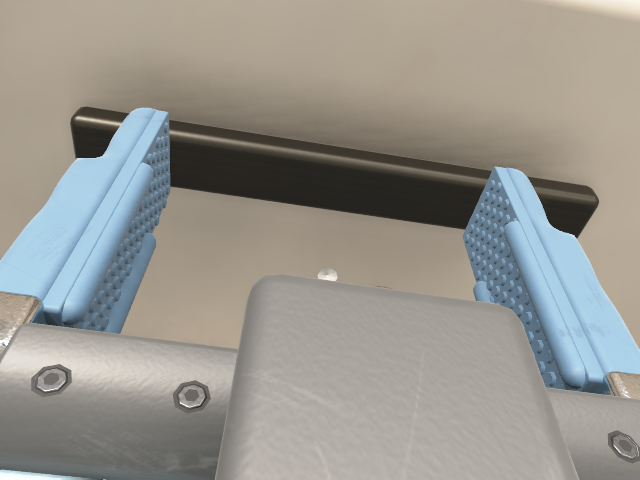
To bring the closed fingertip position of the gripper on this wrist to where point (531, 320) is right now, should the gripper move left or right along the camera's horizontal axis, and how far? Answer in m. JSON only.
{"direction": "right", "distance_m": 0.047}

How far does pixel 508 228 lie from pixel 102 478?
10.7 cm

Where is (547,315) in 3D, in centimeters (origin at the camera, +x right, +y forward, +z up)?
(4.8, 10.8, -1.6)

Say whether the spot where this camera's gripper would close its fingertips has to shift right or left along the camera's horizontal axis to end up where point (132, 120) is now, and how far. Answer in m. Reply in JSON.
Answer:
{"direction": "left", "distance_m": 0.052}

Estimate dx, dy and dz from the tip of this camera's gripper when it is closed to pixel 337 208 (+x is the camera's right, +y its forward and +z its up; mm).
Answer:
(8, 163, 1)

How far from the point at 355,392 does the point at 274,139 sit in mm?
268

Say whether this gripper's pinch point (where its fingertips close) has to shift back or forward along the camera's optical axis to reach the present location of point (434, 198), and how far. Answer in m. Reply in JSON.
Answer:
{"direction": "forward", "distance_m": 0.157}

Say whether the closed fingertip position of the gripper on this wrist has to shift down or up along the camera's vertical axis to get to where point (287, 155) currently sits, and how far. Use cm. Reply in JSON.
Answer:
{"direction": "up", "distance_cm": 3.0}

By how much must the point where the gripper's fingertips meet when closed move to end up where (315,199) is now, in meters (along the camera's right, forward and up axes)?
(-0.005, 0.159, 0.006)

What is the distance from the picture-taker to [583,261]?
122mm

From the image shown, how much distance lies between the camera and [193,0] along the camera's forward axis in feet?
0.968

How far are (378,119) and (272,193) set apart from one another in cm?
8.9

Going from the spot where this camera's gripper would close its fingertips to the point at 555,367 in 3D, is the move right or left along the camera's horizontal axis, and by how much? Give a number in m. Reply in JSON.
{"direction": "right", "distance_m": 0.046}

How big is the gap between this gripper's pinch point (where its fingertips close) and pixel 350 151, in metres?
0.154

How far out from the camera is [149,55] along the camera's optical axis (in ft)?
1.036

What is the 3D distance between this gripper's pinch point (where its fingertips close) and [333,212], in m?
0.234

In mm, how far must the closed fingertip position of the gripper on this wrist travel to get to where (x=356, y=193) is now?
157

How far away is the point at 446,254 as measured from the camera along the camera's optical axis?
1.364 feet

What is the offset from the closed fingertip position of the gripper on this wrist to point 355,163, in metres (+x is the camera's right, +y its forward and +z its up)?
(0.018, 0.144, 0.026)

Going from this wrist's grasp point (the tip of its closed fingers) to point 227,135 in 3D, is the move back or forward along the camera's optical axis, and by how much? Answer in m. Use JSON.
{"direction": "forward", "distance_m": 0.140}
